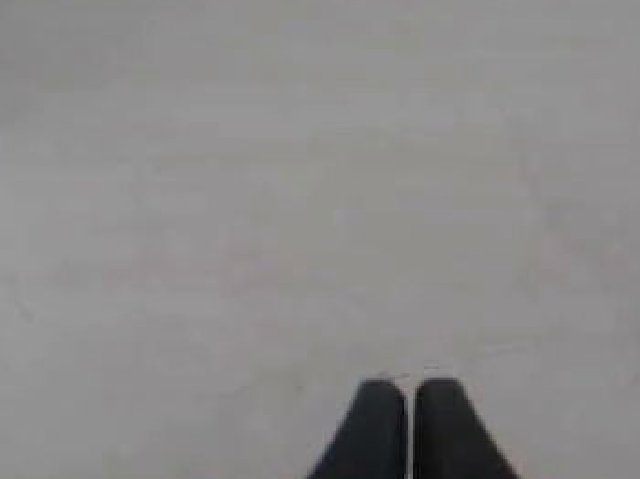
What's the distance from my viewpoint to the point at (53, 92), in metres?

About 0.50m.

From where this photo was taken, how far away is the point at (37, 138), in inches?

18in from the camera.

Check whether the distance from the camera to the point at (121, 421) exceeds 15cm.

yes

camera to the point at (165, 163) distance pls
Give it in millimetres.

Looks like 451mm.

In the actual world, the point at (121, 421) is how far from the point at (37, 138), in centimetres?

About 19cm, straight-line.

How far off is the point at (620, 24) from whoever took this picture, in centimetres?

The point at (620, 24) sits about 58cm away.

